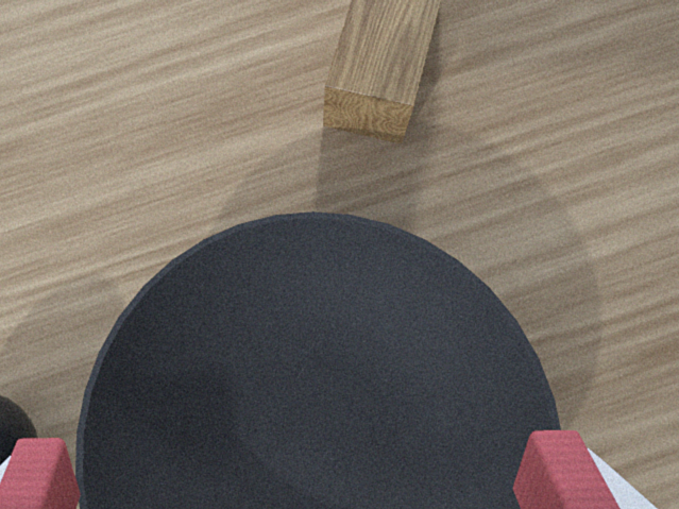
Right now, the block is twenty-two centimetres from the gripper tips.
Centering the tool tip on the point at (x=341, y=64) calls for a sideways translation of three centimetres to the right.
The approach depth from the fingertips to the bowl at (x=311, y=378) is about twelve centimetres.
For alignment with the bowl, the direction of travel is right.
The distance from the fingertips to the point at (x=7, y=14) is thirty-four centimetres.
